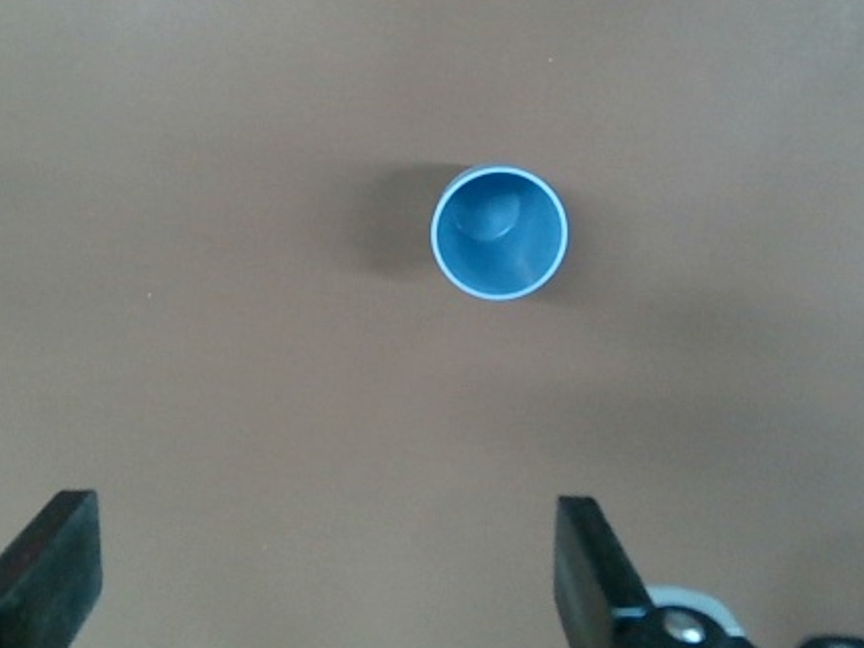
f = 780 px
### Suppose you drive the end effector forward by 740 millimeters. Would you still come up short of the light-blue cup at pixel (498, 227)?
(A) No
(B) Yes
(A)

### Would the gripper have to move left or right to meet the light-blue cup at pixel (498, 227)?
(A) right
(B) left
(A)

